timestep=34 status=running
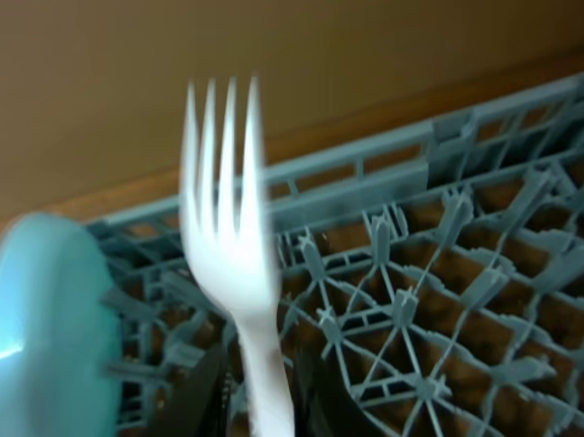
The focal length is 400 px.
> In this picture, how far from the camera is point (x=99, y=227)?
0.305 m
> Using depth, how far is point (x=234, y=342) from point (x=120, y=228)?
0.133 m
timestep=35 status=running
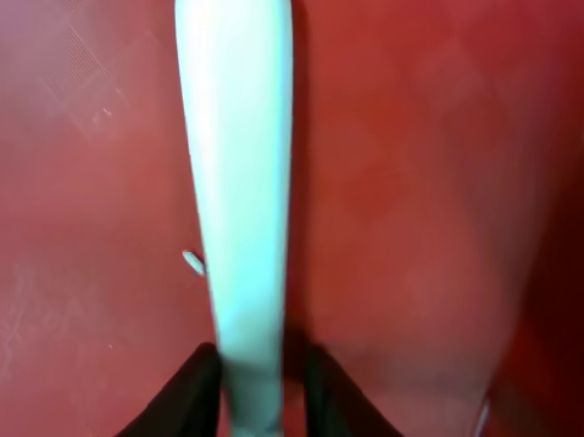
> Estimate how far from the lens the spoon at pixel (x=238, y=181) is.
0.077 m
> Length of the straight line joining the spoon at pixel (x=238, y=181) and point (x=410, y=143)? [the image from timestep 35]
0.038 m
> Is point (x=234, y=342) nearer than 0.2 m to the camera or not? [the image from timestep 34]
no
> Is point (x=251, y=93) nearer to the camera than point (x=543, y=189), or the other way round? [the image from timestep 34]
point (x=543, y=189)
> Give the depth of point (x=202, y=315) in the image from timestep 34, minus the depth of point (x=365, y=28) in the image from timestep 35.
0.260 m
